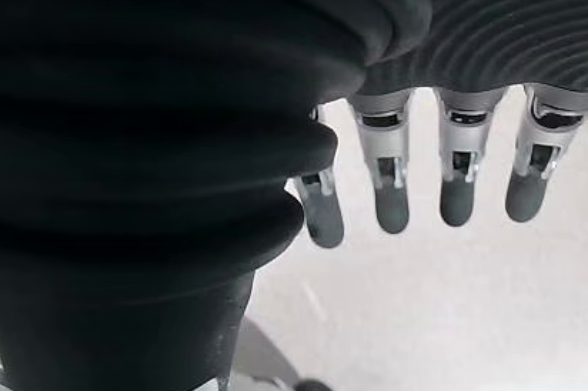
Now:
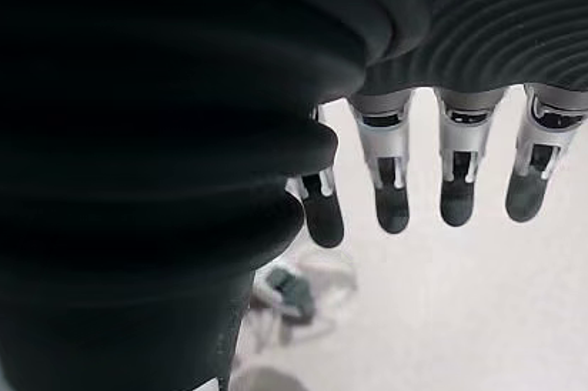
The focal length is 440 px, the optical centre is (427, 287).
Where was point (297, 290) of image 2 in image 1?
hidden
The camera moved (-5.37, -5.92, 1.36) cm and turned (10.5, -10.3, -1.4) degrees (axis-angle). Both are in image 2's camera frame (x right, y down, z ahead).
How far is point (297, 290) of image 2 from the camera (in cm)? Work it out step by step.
Same point in image 1: hidden, so can't triangulate
Depth ≈ 68.9 cm
